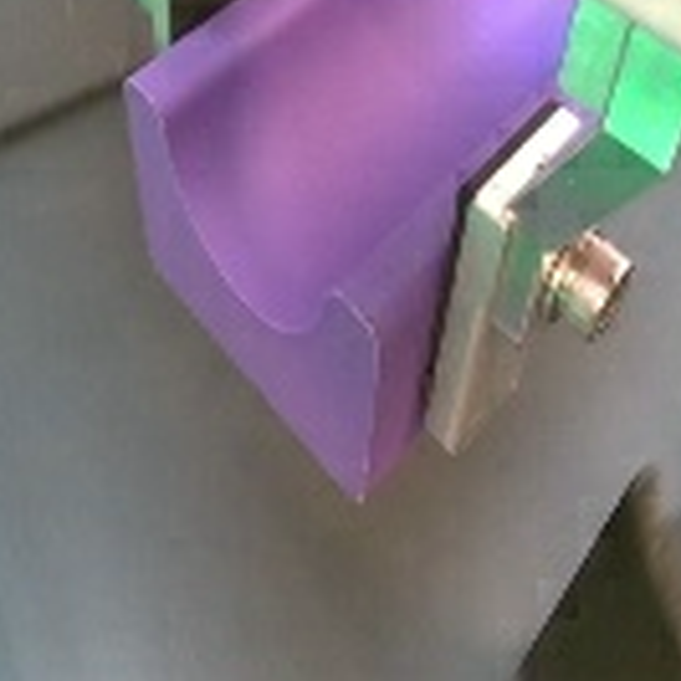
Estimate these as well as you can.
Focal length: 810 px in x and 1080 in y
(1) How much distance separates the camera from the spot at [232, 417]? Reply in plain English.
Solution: Approximately 24.4 cm.
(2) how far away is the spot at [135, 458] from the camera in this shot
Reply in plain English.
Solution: Approximately 23.4 cm.
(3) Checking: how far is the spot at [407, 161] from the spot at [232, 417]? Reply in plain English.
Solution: roughly 9.9 cm
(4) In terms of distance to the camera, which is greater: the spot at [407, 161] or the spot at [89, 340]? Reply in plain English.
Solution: The spot at [89, 340] is further away.
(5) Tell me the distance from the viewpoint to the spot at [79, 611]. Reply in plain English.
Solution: The depth is 21.0 cm.
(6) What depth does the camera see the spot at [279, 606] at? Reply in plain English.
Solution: It's 21.7 cm away.
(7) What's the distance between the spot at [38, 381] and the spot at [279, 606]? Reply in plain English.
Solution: The distance is about 9.3 cm.
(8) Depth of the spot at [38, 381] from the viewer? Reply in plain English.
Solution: Close to 24.3 cm.
